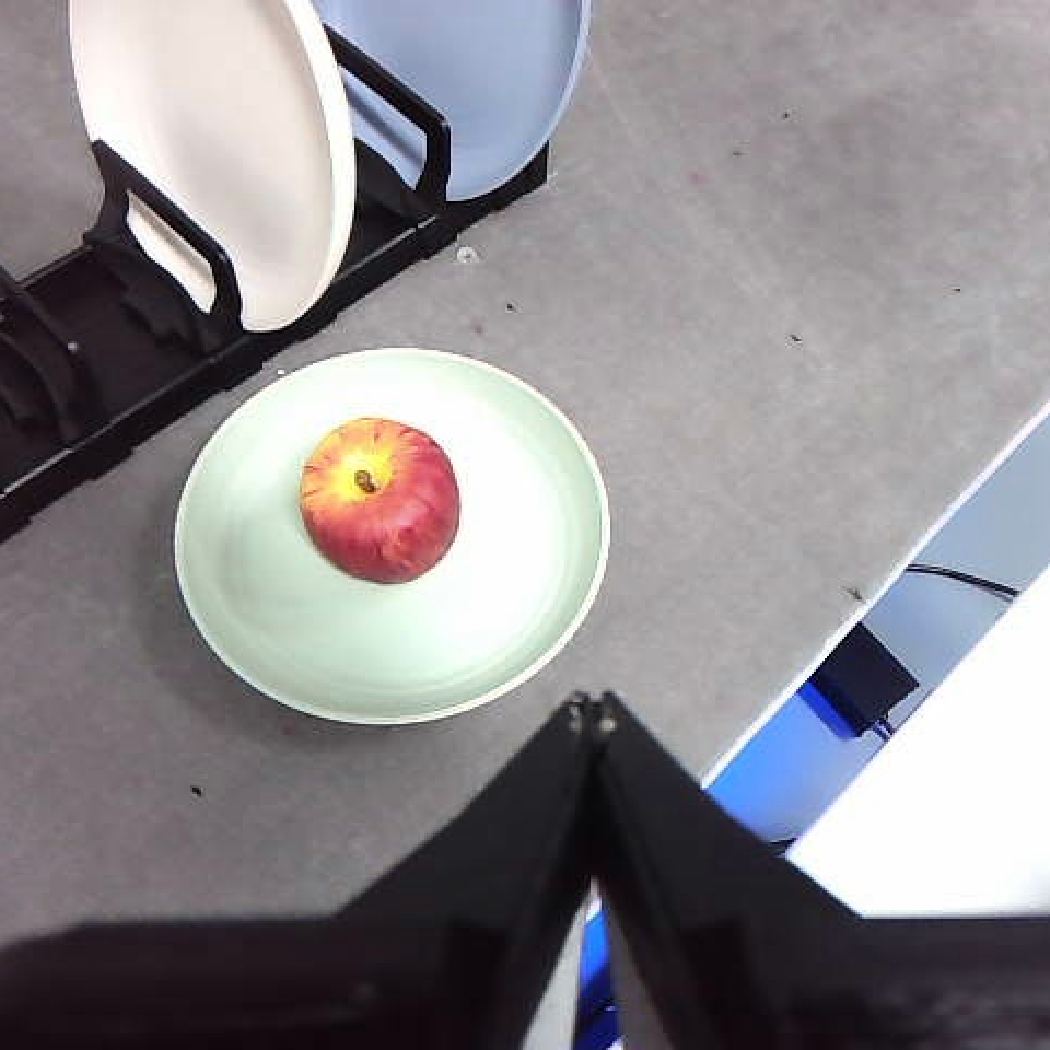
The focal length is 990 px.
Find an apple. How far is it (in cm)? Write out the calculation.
Pixel: (379, 497)
Edges: (379, 418), (379, 580)
Size in the image = 580 - 418 = 162 px
Real size ≈ 7.3 cm
Distance from the camera = focal length * real size / size in the image = 990 * 7.3 / 162 = 44.6 cm
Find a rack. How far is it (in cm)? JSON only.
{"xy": [53, 370], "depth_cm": 48.9}
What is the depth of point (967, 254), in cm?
61.4
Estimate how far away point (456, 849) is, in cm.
8.9
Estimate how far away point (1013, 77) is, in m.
0.69
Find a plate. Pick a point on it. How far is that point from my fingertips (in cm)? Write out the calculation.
Where the fingertips would meet: pixel (590, 726), depth ≈ 13.3 cm
Plate: pixel (344, 646), depth ≈ 45.9 cm
Forward = object depth - fingertip depth = 45.9 - 13.3 = 32.6 cm
Right of the fingertips ≈ -11.4 cm
Down from the fingertips ≈ 2.9 cm
Total distance = sqrt(forward^2 + right^2 + down^2) = sqrt(32.6^2 + (-11.4)^2 + 2.9^2) = 34.7 cm
